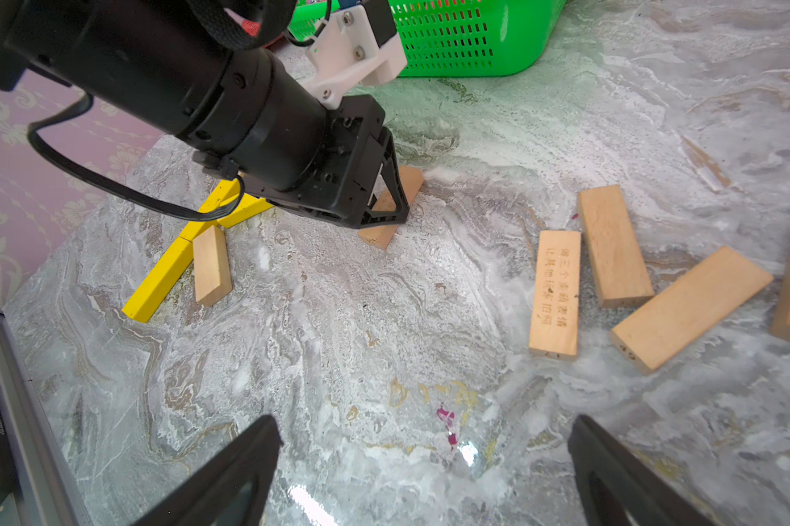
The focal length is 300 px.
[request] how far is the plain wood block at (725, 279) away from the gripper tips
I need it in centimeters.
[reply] 17.3 centimeters away.
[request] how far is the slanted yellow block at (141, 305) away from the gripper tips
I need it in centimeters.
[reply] 36.7 centimeters away.
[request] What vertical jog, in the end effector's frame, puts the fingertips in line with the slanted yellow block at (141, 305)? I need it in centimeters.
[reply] You'd move 9.1 centimeters down.
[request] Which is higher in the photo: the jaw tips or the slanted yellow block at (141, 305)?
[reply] The slanted yellow block at (141, 305) is higher in the photo.
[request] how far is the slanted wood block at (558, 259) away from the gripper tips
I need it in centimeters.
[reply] 13.9 centimeters away.
